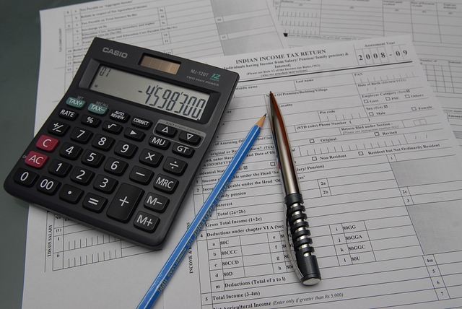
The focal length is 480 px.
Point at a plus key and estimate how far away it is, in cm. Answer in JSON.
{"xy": [124, 203], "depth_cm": 34.8}
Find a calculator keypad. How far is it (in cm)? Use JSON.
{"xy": [108, 163], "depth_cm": 36.5}
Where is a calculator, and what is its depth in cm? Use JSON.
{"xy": [125, 141], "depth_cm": 37.4}
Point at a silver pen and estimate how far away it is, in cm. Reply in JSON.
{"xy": [294, 204], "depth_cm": 34.7}
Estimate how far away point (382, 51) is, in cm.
43.2
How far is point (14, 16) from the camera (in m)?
0.502
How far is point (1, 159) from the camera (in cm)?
41.3
